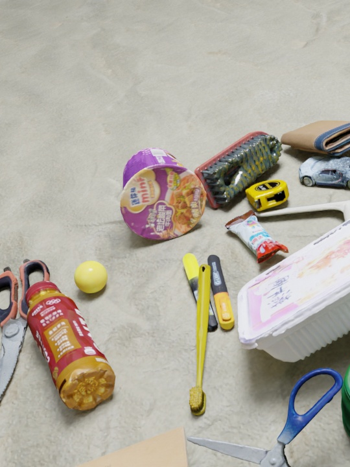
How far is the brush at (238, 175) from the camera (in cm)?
85.9
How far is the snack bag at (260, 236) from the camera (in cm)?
75.8
